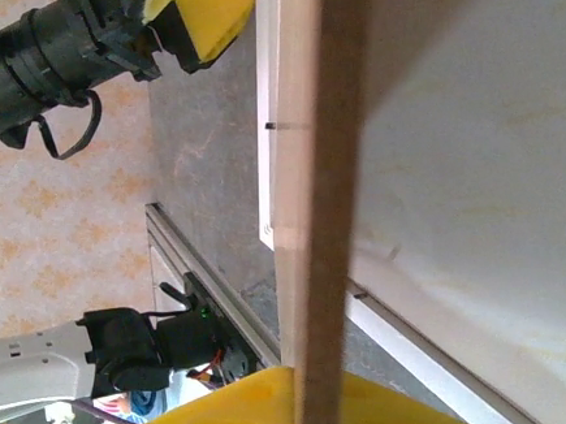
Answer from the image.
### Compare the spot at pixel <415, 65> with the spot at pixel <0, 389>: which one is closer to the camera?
the spot at pixel <415, 65>

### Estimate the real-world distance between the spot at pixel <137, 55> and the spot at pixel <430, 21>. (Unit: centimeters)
17.7 cm

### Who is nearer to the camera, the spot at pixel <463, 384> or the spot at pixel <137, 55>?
the spot at pixel <463, 384>

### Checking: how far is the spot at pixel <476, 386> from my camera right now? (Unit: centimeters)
24.4 cm

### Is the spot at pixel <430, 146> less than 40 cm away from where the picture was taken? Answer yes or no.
yes

